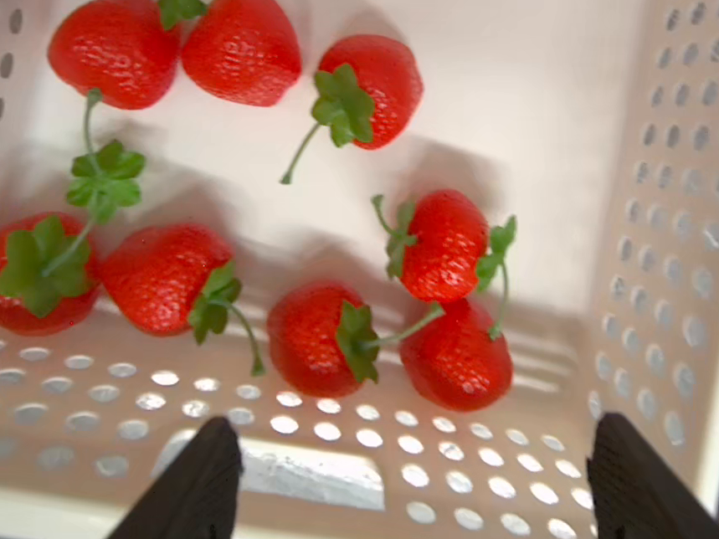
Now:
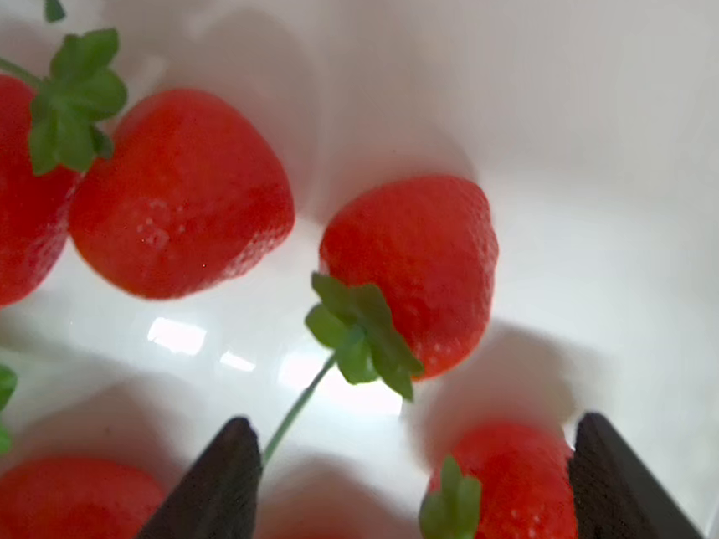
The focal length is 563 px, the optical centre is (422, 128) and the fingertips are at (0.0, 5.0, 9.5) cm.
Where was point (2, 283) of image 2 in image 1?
[145, 91]
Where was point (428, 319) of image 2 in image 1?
[378, 101]
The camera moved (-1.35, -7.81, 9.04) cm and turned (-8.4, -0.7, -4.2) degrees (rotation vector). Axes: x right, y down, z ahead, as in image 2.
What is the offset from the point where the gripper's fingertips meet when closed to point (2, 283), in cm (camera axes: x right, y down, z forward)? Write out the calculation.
Match in image 1: (145, 91)
Lens distortion: small
Without the rotation = (145, 91) rotated by (8.4, 0.7, 4.2) degrees = (154, -13)
Parallax in y = -13 - 283 = -296 px
Pixels from centre = -13 - 128 = -141 px
Depth = (focal length * move down - pixels from centre * move ahead) / parallax = (563 * (-7.81) - (-141) * 9.04) / (-296) = (-4397.03 - (-1274.64)) / (-296) = -3122.39 / (-296) = 10.5 cm
Right of the camera: about -7.8 cm
Down from the camera: about 2.7 cm
From the fingertips = (right, down, depth) - fingertips = (-7.8, 2.7, 10.5) - (0.0, 5.0, 9.5) = (-7.8, -2.3, 1.0) cm
Would the fingertips close on that exact spot? no
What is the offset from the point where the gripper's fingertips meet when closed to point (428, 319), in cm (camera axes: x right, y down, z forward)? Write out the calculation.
Match in image 1: (378, 101)
Lens distortion: small
Without the rotation = (378, 101) rotated by (8.4, 0.7, 4.2) degrees = (389, 14)
Parallax in y = 14 - 319 = -305 px
Pixels from centre = 14 - 128 = -114 px
Depth = (focal length * move down - pixels from centre * move ahead) / parallax = (563 * (-7.81) - (-114) * 9.04) / (-305) = (-4397.03 - (-1030.56)) / (-305) = -3366.47 / (-305) = 11.0 cm
Right of the camera: about 0.1 cm
Down from the camera: about 3.5 cm
From the fingertips = (right, down, depth) - fingertips = (0.1, 3.5, 11.0) - (0.0, 5.0, 9.5) = (0.1, -1.5, 1.5) cm
Would the fingertips close on that exact spot? no
